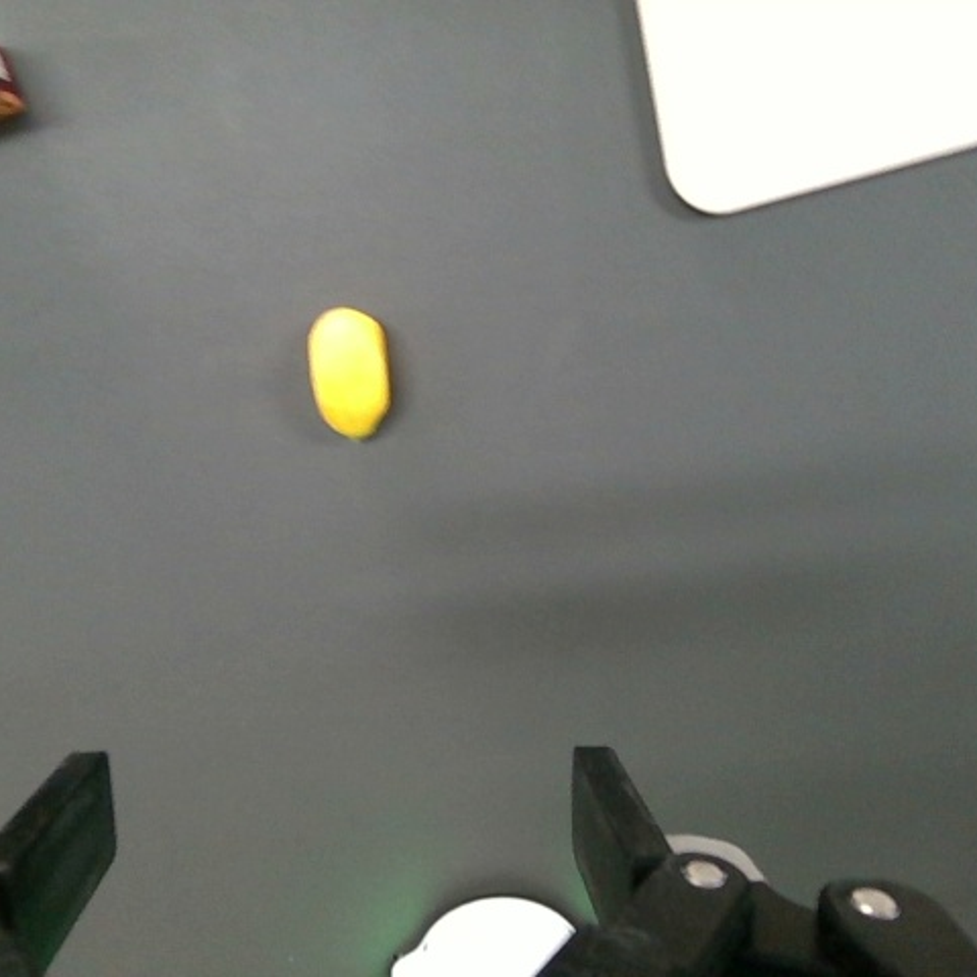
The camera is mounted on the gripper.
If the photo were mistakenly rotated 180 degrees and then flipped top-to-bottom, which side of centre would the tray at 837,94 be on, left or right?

left

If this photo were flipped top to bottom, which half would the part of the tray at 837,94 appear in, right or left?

right

